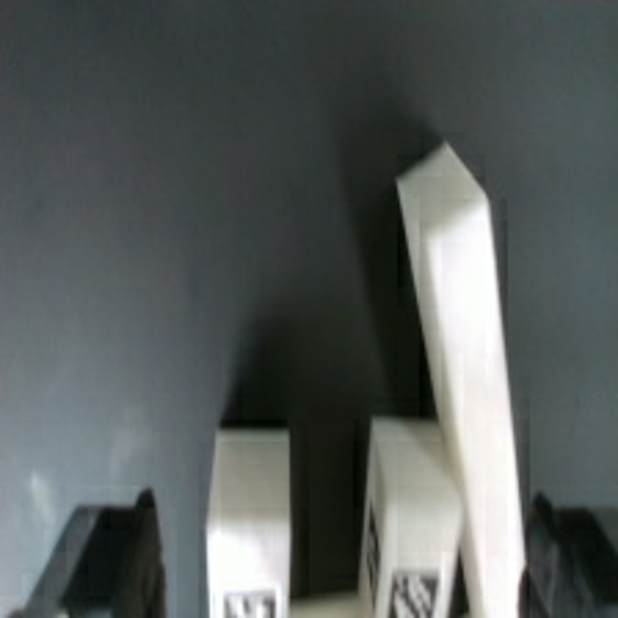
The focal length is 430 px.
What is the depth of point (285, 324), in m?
0.17
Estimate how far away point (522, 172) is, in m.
0.17
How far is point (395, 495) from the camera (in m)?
0.17
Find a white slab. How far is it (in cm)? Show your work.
Pixel: (246, 528)
Edge pixels: (208, 524), (288, 524)
Span in the image = 288 - 208 = 80 px
True span: about 2.9 cm
Depth = focal length * true span / span in the image = 430 * 2.9 / 80 = 15.6 cm
